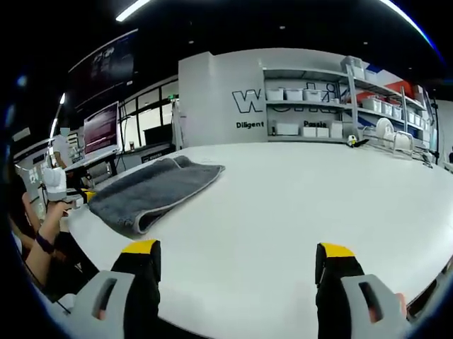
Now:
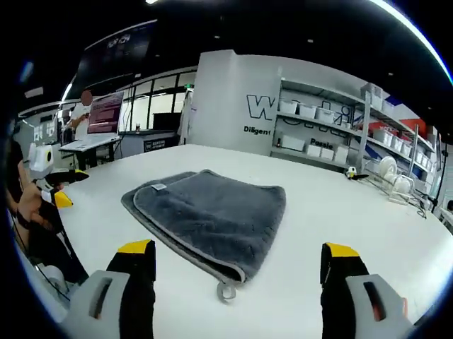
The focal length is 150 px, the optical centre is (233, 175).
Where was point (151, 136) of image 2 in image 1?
[146, 151]
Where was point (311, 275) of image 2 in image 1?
[359, 218]
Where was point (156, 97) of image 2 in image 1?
[142, 114]
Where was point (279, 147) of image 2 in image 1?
[275, 136]
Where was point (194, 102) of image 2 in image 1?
[182, 110]
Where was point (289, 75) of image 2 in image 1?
[269, 65]
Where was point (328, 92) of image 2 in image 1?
[309, 72]
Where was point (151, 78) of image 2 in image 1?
[134, 96]
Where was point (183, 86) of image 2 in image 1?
[167, 98]
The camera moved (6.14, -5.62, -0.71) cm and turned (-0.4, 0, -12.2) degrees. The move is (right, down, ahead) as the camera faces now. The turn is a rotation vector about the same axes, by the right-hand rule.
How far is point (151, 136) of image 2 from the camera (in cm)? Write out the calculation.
In image 1: (146, 151)
Lens distortion: too large to triangulate
Depth by eye: about 218.3 cm
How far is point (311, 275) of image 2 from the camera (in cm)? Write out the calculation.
In image 1: (359, 218)
Lens distortion: too large to triangulate
Depth by eye: about 18.7 cm
